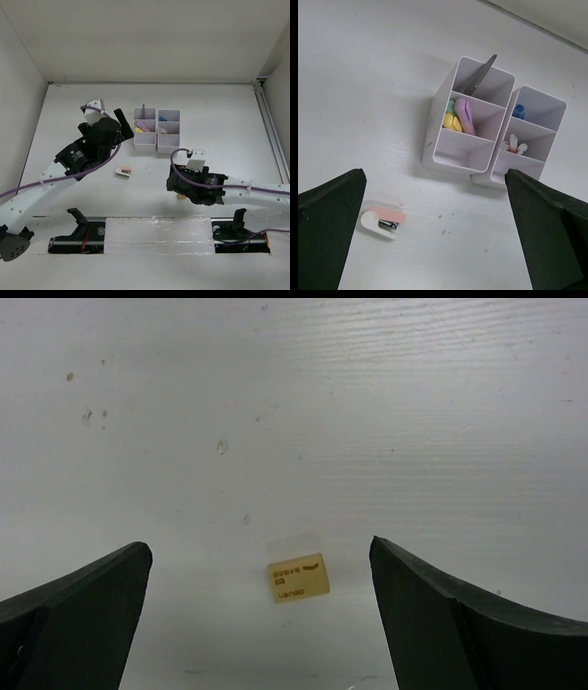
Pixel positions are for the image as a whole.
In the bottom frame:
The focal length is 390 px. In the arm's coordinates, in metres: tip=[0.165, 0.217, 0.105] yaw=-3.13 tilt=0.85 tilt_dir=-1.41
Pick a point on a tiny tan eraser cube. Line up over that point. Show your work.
Tiny tan eraser cube: at (299, 577)
Going straight down, the gripper lands at: (288, 526)
Gap right in the picture ≈ 0.008 m
Gap up in the picture ≈ -0.029 m
Picture right, in the arm's axes = (cos(yaw), sin(yaw)) = (cos(-3.13), sin(-3.13)) = (-1.000, -0.012)
Picture up, in the arm's axes = (-sin(yaw), cos(yaw)) = (0.012, -1.000)
Move = gap right × picture right + gap up × picture up = 0.008 × (-1.000, -0.012) + (-0.029) × (0.012, -1.000) = (-0.008, 0.029) m
Goal = tip + move = (0.165, 0.217) + (-0.008, 0.029) = (0.157, 0.246) m
Length of the move = √((-0.008)² + 0.029²) = 0.030 m
Already lined up (within 0.02 m)? 0.030 ≥ 0.02, so no
